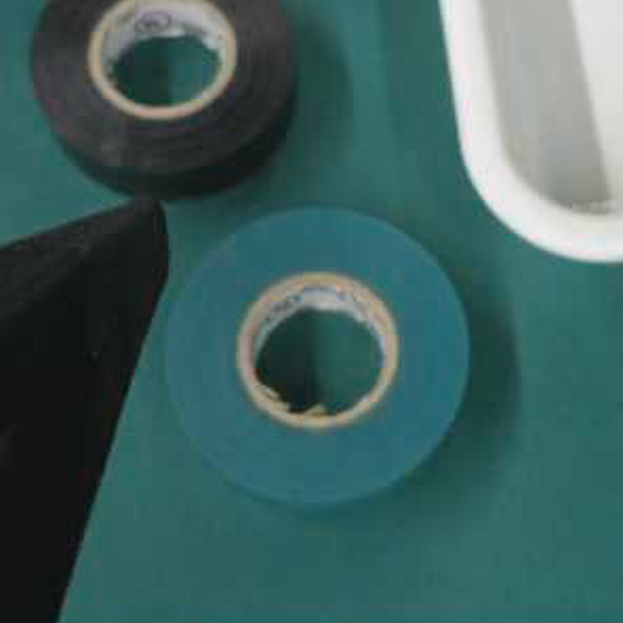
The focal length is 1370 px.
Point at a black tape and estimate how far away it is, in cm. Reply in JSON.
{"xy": [81, 112], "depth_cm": 33.4}
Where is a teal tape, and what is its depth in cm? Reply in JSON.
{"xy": [407, 386], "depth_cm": 31.5}
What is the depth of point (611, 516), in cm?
32.0
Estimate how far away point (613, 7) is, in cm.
37.4
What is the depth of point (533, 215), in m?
0.307
